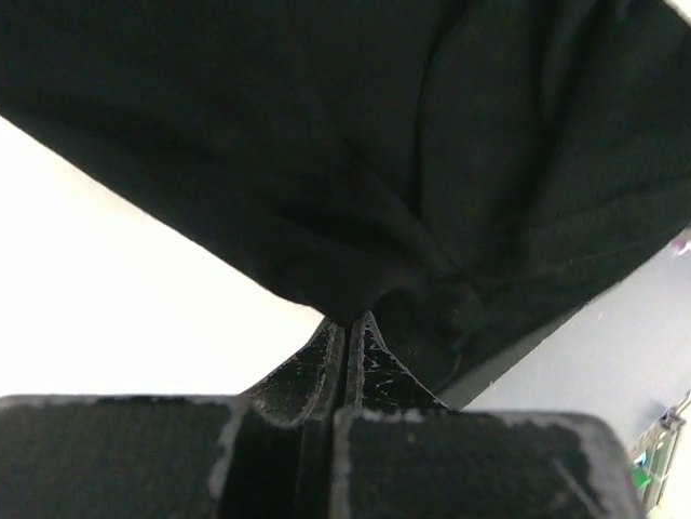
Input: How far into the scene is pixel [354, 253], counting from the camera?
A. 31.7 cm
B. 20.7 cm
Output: B. 20.7 cm
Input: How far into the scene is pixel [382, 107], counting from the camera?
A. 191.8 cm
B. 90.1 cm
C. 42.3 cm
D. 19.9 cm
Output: D. 19.9 cm
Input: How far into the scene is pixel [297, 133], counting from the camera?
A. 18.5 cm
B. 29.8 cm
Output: A. 18.5 cm
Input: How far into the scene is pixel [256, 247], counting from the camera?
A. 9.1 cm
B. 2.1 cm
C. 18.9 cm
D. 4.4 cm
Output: C. 18.9 cm
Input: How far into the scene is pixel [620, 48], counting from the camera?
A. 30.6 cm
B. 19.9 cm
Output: B. 19.9 cm
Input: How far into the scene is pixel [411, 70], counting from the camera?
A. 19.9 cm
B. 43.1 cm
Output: A. 19.9 cm
